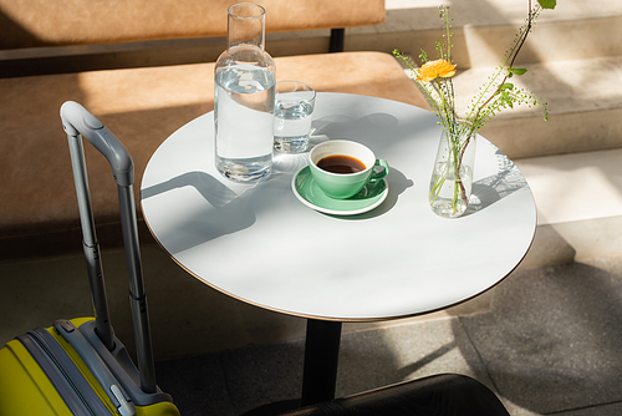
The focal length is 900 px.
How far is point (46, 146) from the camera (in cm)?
172.7
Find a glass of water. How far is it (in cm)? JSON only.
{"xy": [292, 116], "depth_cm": 148.4}
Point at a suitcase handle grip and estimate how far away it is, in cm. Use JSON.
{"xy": [98, 140], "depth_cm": 105.6}
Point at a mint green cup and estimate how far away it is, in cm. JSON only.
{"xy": [345, 179], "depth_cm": 131.6}
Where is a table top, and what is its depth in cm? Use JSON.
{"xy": [338, 247], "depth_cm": 129.1}
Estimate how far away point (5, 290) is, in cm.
168.5
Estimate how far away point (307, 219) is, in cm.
133.5
